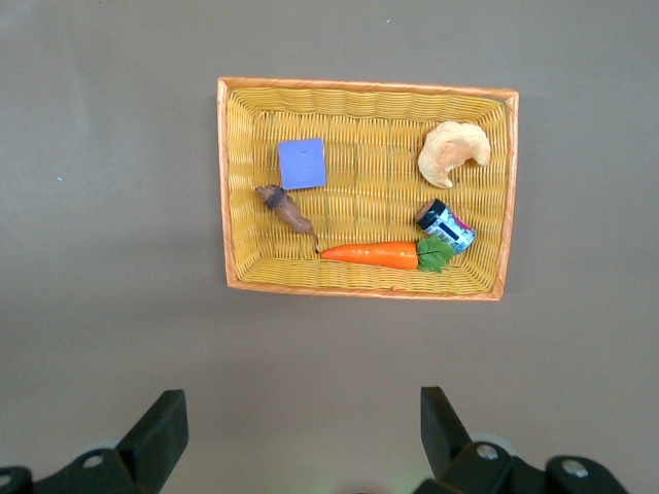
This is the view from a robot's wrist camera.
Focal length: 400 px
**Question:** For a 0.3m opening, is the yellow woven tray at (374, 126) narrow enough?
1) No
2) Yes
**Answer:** 1

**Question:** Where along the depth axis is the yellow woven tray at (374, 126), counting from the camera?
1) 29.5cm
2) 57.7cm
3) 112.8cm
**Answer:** 2

